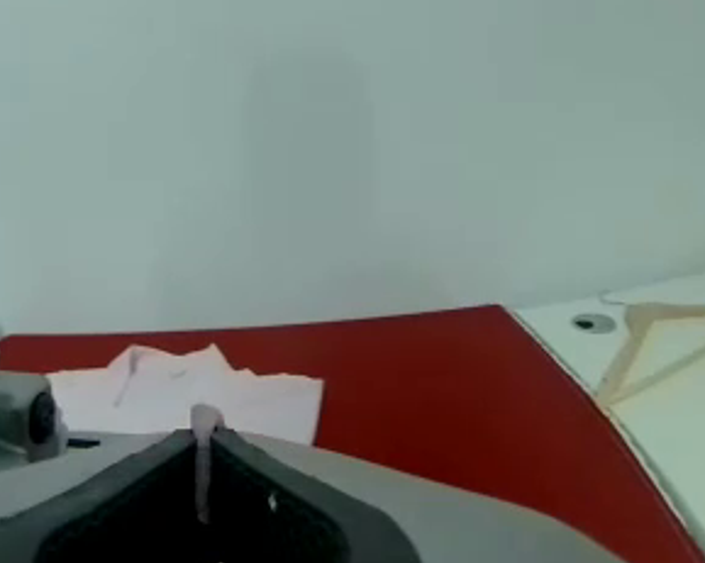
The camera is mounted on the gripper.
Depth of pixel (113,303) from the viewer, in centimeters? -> Approx. 68.4cm.
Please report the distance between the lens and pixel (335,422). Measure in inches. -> Approx. 16.3in.
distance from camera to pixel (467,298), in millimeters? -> Approx. 679mm.
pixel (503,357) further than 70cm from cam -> No.
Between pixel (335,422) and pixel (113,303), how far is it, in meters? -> Approx. 0.572m.
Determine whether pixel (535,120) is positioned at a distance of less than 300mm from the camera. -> No.
